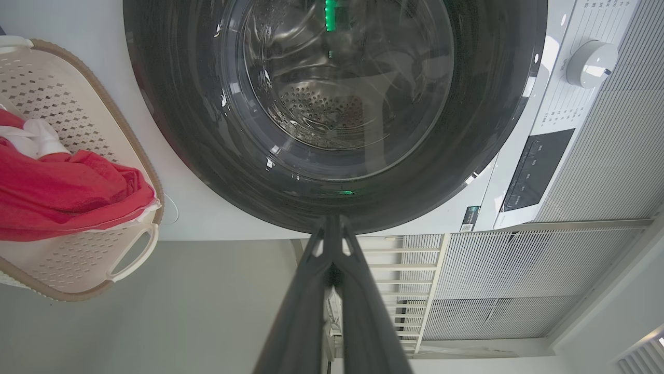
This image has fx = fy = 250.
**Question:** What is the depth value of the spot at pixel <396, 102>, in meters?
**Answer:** 0.391

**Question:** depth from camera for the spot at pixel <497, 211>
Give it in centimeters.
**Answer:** 43.1

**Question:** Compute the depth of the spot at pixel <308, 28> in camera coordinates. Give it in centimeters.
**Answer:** 34.4

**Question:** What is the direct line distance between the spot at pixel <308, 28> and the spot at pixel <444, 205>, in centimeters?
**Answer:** 35.0

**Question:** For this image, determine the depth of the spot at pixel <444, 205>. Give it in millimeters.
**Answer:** 440

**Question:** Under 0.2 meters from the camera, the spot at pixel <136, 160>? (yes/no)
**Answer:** No

